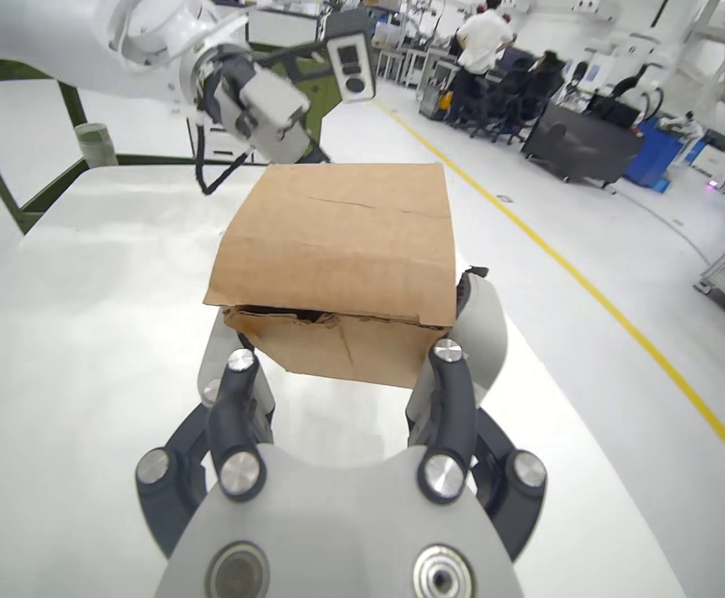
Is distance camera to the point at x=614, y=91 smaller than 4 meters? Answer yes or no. Yes.
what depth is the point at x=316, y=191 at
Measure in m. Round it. Around 0.11 meters.
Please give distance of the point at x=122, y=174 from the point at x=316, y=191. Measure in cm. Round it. Around 55 centimeters.
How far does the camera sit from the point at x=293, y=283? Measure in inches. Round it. Around 3 inches.
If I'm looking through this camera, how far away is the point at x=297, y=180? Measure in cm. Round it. Around 11 centimeters.
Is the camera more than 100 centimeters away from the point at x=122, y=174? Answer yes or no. No.
